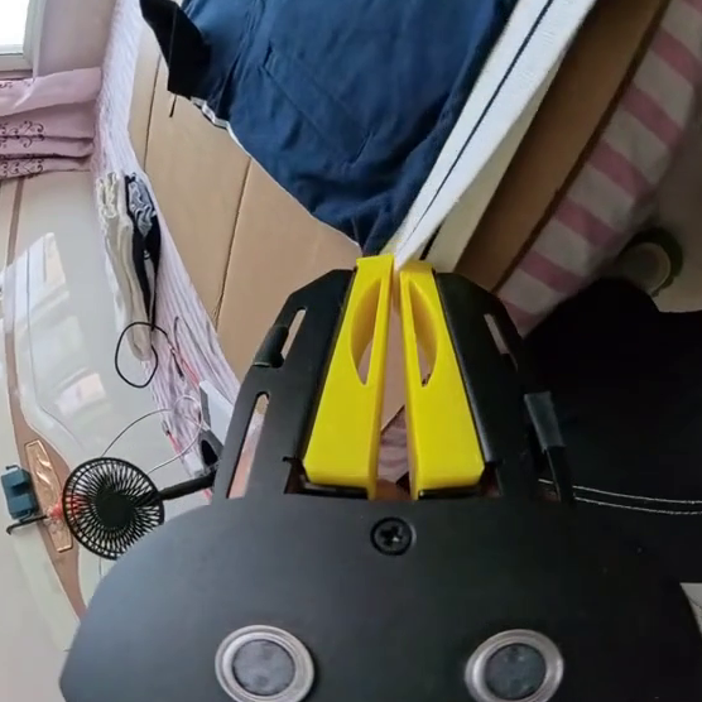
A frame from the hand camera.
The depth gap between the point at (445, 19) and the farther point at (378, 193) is 8.7 centimeters.
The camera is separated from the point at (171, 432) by 102.6 centimeters.
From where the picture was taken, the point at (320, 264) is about 29.5 centimeters away.
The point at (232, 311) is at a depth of 46.4 centimeters.
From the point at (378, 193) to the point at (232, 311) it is 30.7 centimeters.
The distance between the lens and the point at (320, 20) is 18.8 centimeters.
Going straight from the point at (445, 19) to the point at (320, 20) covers 11.7 centimeters.
